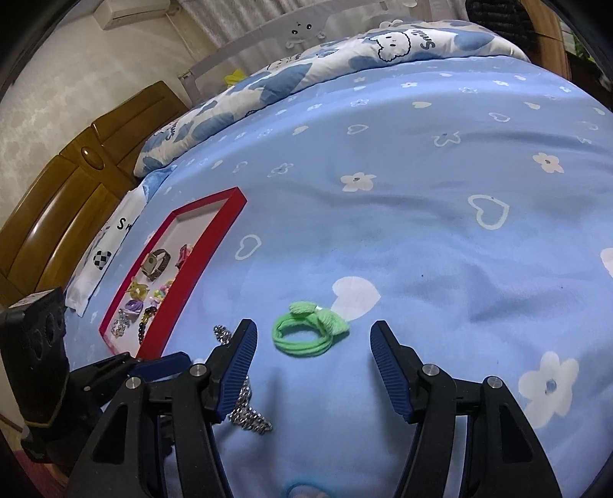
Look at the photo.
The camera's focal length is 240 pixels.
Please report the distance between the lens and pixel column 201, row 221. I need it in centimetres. 36.8 cm
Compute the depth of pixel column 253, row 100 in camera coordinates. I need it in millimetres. 759 mm
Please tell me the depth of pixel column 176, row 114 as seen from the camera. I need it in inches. 48.7 in
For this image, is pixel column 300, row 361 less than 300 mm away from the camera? yep
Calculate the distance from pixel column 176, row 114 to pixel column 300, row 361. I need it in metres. 1.837 m
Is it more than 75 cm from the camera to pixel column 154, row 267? nope
